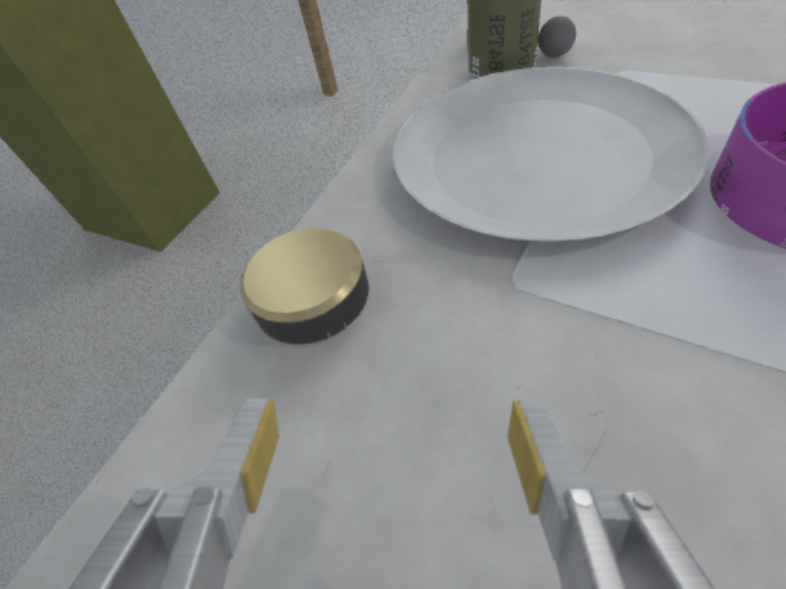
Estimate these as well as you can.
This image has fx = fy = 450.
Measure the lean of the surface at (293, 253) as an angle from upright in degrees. 90°.
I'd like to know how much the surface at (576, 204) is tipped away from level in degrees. 0°.
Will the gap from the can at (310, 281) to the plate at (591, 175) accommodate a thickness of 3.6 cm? Yes.
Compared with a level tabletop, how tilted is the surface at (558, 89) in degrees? 22°.
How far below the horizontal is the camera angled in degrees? 50°.
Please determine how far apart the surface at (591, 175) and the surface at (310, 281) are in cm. 24.2 cm.
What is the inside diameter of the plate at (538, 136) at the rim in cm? 24.4 cm.
